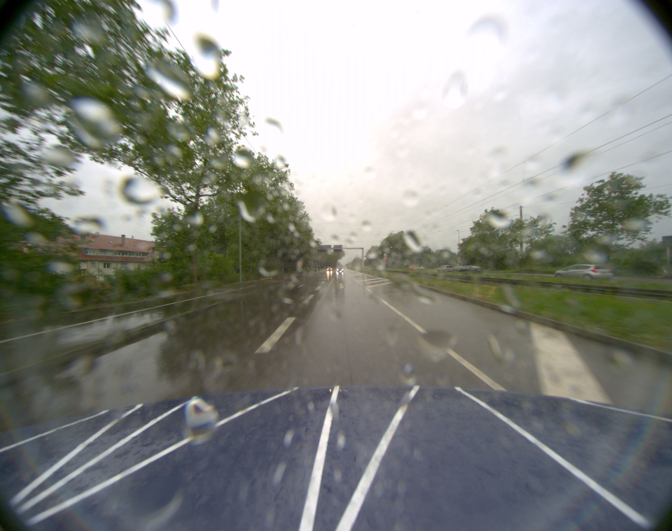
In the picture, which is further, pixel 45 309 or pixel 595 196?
pixel 595 196

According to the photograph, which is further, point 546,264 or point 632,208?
point 546,264

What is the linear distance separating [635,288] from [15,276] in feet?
78.5

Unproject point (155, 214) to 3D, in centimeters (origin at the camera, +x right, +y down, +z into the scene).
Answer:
(-1134, -333, 1474)

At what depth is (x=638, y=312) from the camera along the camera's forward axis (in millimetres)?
5157

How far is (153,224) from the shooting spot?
14724 millimetres

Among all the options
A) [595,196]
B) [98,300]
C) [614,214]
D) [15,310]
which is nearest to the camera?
[15,310]

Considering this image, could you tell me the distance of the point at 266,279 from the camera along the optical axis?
2881 centimetres

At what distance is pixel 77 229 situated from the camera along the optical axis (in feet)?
24.2

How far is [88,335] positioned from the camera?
571 centimetres

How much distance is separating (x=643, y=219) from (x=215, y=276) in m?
43.8

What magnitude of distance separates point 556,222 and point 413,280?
3320 cm

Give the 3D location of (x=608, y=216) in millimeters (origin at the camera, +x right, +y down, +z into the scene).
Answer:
(31372, -6007, 27323)

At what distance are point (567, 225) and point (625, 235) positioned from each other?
705cm

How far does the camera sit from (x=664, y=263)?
2286cm

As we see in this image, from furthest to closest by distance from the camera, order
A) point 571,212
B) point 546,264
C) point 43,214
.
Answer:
1. point 546,264
2. point 571,212
3. point 43,214

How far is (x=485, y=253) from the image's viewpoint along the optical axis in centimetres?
5163

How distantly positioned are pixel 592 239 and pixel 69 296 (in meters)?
43.5

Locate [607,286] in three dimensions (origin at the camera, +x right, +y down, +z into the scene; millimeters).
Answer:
(14235, 958, 12427)

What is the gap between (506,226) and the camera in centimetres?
4630

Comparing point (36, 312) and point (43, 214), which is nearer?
point (36, 312)

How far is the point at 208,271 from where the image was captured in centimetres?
1933

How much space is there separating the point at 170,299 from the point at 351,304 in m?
10.6
